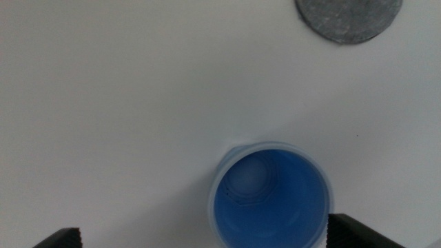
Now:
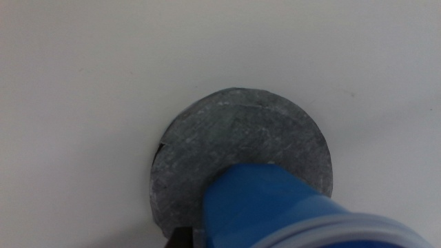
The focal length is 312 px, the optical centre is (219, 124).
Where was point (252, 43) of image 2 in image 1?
out of view
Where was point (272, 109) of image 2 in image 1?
out of view
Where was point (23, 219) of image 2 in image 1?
[230, 38]
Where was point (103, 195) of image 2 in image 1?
[276, 16]
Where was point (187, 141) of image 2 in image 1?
out of view
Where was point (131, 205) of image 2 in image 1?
[294, 22]
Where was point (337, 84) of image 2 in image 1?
out of view
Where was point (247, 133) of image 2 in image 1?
out of view
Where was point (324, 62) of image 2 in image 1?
out of view
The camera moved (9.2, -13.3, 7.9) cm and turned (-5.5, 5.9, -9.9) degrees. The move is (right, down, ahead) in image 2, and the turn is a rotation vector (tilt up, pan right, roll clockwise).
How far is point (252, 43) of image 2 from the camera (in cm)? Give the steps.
Same point in image 1: out of view, so can't triangulate
Depth: about 14.7 cm
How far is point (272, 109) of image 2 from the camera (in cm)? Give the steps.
Same point in image 1: out of view, so can't triangulate
Depth: about 15.4 cm
